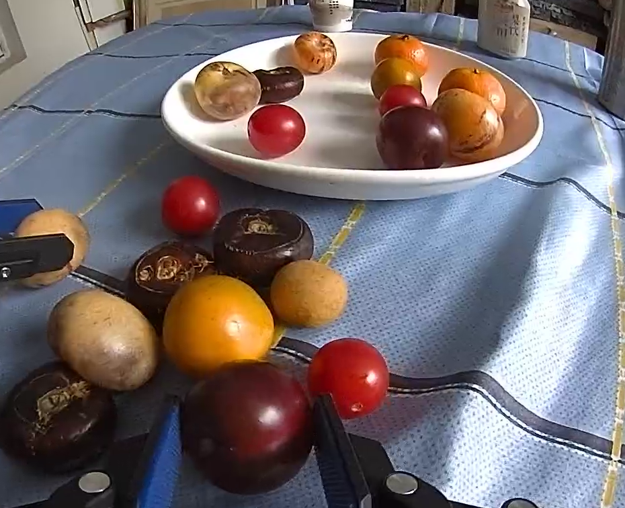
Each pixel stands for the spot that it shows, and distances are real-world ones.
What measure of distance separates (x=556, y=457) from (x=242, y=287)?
12.9cm

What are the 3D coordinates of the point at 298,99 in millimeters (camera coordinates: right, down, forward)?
(-8, -121, 307)

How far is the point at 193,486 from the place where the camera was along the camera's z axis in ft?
0.372

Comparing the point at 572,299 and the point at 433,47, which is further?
the point at 433,47

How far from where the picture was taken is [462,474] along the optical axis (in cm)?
10.8

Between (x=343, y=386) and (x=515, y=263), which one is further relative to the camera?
(x=515, y=263)

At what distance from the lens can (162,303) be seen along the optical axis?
0.152 m

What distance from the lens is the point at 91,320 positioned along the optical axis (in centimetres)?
12.3

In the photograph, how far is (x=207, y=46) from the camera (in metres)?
0.487

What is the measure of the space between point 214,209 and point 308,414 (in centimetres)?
11.9

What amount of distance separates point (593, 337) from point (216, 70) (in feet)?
0.888

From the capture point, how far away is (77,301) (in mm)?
128

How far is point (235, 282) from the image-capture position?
14.1 cm

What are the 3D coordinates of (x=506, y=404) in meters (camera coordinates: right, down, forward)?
(0.070, 0.050, 0.127)

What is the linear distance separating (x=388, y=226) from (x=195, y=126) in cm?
14.3

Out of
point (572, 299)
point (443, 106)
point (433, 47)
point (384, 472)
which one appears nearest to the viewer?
point (384, 472)

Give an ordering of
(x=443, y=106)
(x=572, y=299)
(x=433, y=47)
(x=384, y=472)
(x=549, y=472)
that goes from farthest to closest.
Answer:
(x=433, y=47)
(x=443, y=106)
(x=572, y=299)
(x=549, y=472)
(x=384, y=472)

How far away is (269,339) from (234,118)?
0.193 m

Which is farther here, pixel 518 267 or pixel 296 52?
pixel 296 52

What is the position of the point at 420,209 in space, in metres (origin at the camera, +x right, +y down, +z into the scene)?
(0.058, -0.024, 0.216)

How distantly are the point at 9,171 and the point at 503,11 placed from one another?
546 millimetres

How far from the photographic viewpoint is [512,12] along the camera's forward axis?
0.385 m

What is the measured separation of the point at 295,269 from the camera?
15.5 cm
